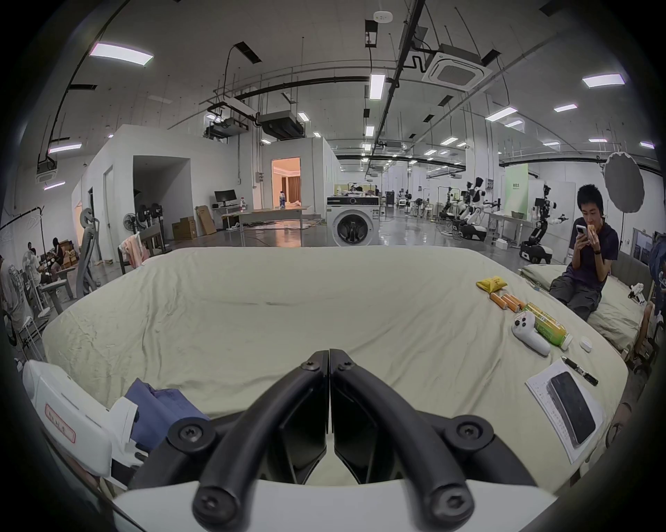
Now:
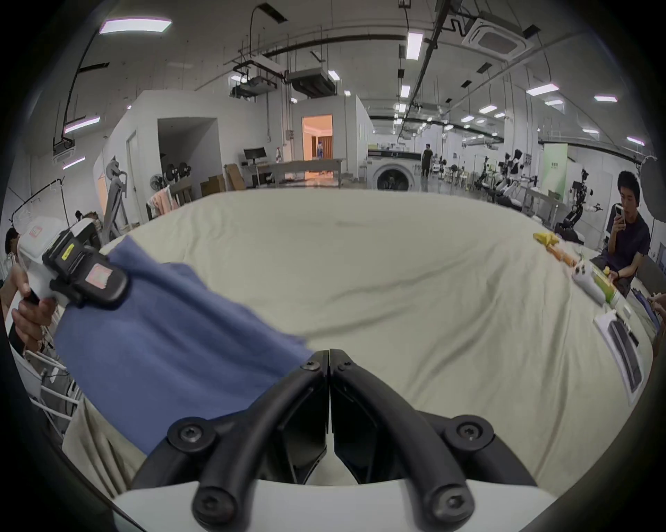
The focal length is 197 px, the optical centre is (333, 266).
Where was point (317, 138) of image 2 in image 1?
[287, 178]
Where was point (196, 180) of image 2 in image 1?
[167, 221]
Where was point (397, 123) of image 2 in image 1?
[364, 161]
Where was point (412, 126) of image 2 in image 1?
[379, 163]
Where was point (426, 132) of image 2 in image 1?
[392, 168]
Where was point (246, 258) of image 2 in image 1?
[190, 342]
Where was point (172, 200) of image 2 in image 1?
[141, 246]
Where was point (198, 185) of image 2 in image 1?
[169, 226]
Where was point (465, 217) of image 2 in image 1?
[402, 276]
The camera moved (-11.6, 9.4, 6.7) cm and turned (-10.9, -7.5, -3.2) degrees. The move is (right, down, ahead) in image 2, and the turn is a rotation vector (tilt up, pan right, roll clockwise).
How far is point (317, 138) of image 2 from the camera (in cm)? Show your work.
Match in image 1: (287, 178)
Lens distortion: too large to triangulate
Estimated depth ≈ 643.6 cm
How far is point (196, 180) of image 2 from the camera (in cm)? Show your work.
Match in image 1: (167, 221)
Lens distortion: too large to triangulate
Estimated depth ≈ 485.7 cm
